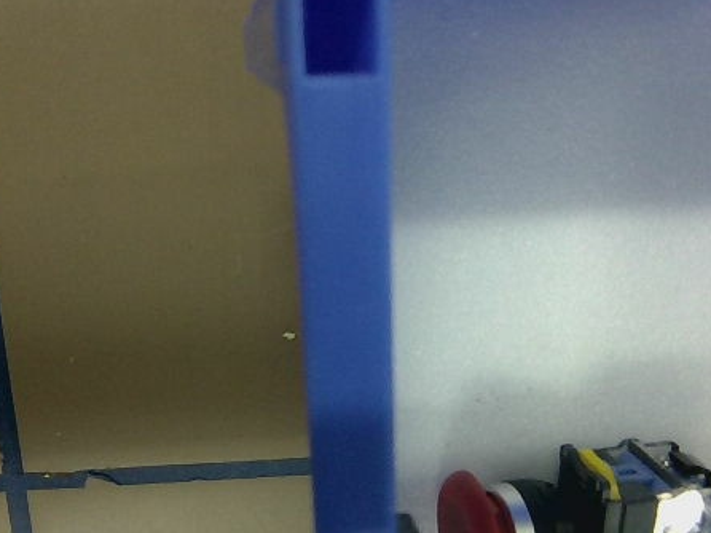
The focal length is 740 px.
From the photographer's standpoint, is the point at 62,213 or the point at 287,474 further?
the point at 287,474

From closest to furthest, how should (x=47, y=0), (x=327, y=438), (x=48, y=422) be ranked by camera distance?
1. (x=327, y=438)
2. (x=47, y=0)
3. (x=48, y=422)

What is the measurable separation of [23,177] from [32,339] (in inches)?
2.96

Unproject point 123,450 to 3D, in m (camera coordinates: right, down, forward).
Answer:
(-0.115, 0.091, 0.356)

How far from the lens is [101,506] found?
36.2cm

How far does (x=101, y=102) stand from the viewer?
0.312 m

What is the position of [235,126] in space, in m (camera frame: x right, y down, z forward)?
(-0.053, -0.061, 0.323)

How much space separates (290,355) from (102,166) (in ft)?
0.403

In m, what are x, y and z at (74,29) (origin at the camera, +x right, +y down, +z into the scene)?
(-0.117, -0.098, 0.303)

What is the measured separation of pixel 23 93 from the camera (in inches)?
12.06

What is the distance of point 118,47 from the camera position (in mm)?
307

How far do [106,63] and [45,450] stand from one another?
18.7 cm

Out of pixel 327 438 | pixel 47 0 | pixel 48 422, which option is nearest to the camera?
pixel 327 438

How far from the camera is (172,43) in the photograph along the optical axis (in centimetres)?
31.0

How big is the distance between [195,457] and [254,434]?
0.104 ft

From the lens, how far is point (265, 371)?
0.356 m

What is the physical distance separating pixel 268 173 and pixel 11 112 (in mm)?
112

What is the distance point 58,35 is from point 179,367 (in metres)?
0.157

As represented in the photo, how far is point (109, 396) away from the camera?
347 mm

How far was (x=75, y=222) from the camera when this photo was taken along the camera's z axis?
32.3cm

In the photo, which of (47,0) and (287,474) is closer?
(47,0)

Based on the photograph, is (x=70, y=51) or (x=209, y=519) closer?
(x=70, y=51)

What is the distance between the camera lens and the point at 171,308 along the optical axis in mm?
340
